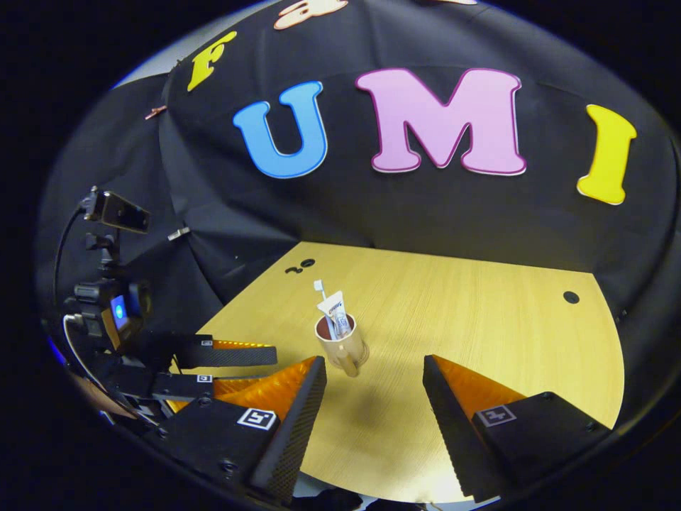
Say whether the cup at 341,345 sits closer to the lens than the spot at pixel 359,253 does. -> yes
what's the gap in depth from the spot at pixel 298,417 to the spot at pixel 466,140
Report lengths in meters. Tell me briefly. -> The gap is 0.316 m.
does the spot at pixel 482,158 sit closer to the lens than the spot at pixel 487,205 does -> yes
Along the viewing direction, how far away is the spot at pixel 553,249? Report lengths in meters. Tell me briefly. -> The depth is 0.432 m.
